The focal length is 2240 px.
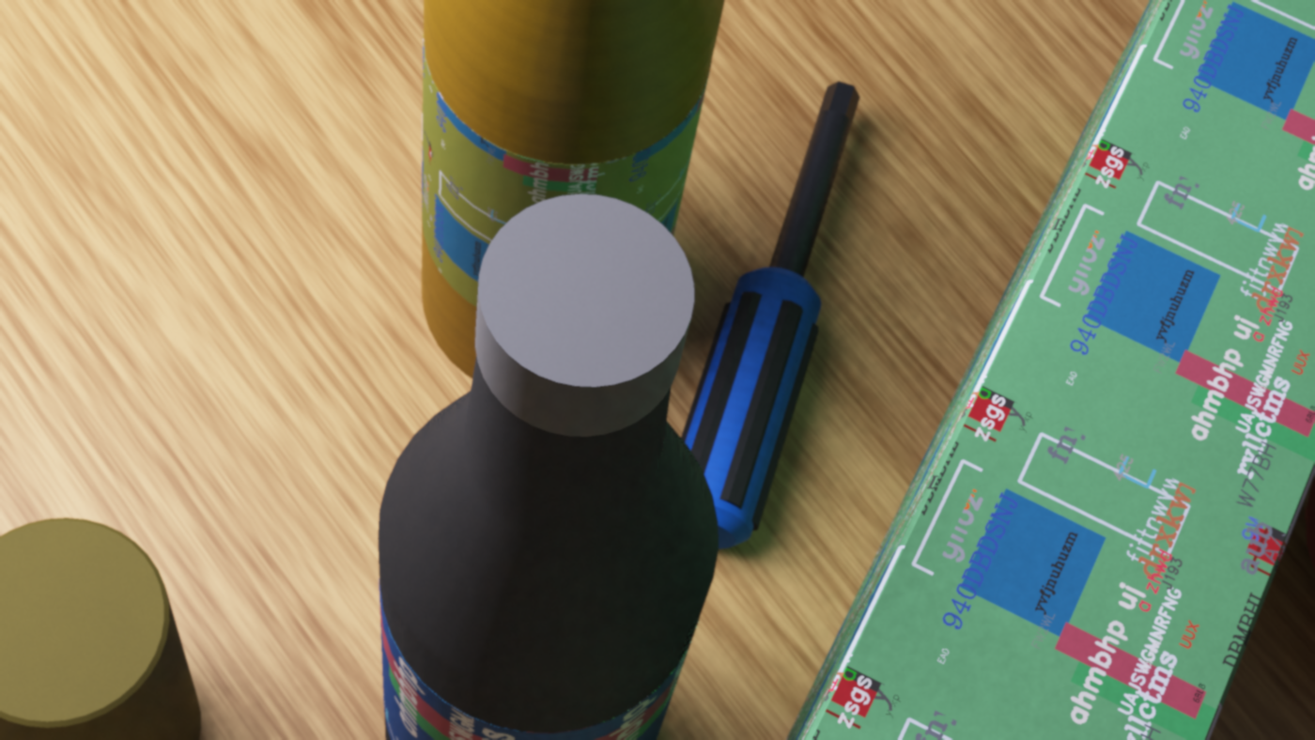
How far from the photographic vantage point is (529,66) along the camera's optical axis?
42.8 cm

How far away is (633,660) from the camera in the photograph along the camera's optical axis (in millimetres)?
382

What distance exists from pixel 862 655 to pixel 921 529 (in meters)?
0.023

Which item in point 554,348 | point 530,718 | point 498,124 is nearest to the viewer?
point 554,348

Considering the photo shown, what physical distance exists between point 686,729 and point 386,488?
15.5cm

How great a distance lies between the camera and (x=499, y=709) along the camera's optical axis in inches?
15.46

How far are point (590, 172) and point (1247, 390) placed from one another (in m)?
0.152

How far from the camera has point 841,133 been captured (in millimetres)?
580

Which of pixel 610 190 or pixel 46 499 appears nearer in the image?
pixel 610 190

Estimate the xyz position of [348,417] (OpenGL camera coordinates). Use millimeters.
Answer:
(-76, -12, -550)

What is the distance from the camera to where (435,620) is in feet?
1.241

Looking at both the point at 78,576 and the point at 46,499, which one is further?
the point at 46,499

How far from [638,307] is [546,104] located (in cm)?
13.2

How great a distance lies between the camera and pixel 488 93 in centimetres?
43.8

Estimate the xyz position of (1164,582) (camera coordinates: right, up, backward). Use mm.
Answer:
(78, -33, -344)

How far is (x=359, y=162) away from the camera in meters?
0.580

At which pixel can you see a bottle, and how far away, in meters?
(552, 498), 0.341 meters

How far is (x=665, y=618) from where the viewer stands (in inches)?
15.00
